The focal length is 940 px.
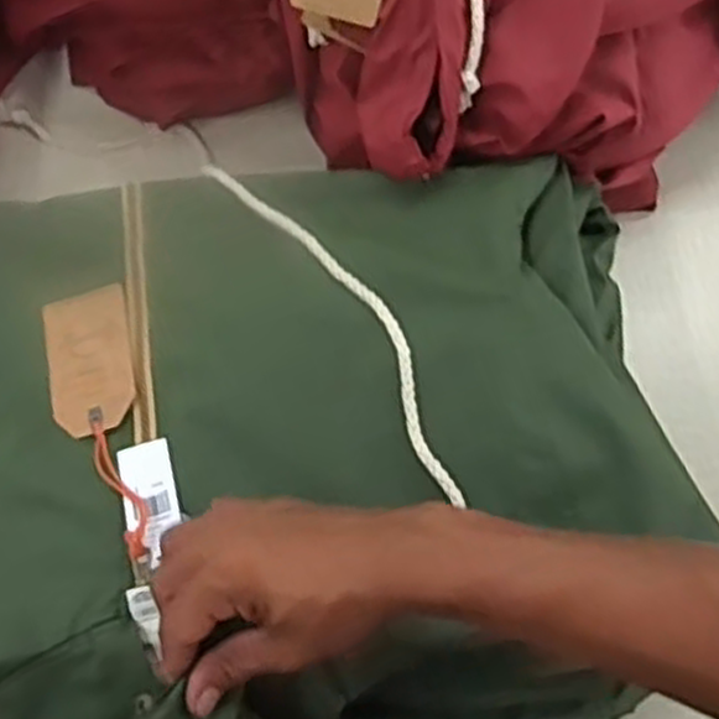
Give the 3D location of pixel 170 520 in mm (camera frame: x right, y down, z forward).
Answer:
(-113, 95, 553)

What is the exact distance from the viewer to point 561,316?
59.2cm

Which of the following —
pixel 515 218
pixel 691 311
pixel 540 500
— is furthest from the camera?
pixel 691 311

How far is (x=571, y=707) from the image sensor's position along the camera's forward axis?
566 millimetres

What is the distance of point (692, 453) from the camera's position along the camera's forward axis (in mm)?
716

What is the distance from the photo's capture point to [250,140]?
80.6cm

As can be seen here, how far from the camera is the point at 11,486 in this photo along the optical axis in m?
0.580

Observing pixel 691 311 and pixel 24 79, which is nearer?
pixel 691 311

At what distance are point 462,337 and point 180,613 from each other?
24.9 centimetres

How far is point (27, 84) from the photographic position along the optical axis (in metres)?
0.829

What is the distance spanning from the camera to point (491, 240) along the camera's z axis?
0.618 meters

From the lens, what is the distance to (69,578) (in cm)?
54.5

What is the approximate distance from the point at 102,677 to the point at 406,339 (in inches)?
10.64

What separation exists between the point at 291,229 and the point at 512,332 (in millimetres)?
158

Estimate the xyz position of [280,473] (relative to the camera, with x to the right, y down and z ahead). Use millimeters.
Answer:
(-49, 69, 569)

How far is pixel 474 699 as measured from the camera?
0.563m

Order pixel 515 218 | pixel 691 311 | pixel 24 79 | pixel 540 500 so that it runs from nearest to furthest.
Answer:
pixel 540 500, pixel 515 218, pixel 691 311, pixel 24 79

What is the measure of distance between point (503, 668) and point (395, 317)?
22.0 centimetres

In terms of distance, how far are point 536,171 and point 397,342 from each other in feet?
0.533

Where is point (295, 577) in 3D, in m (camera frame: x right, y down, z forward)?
(-0.029, 0.096, 0.418)

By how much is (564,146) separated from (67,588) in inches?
16.58
